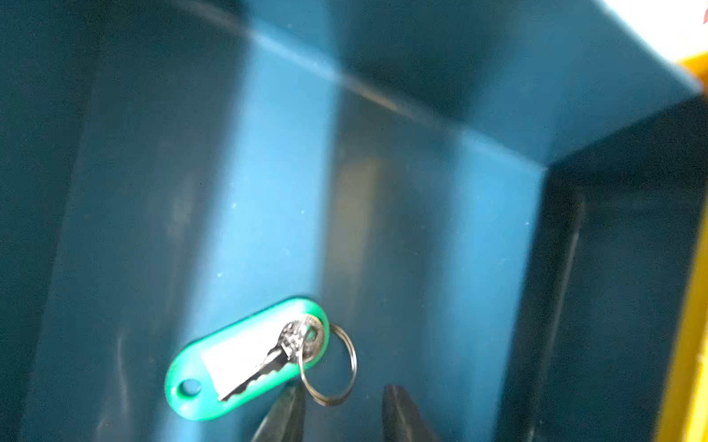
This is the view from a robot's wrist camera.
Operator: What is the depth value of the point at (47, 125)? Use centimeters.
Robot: ~5.8 cm.
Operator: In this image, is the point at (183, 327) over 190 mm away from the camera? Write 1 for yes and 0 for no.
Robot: 0
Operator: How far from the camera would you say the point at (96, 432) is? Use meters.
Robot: ~0.070 m.
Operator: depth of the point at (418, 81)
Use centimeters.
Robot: ~9.6 cm.
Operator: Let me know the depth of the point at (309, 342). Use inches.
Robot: ~3.5 in.
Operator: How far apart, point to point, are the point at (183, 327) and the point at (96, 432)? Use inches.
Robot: ~1.2 in.
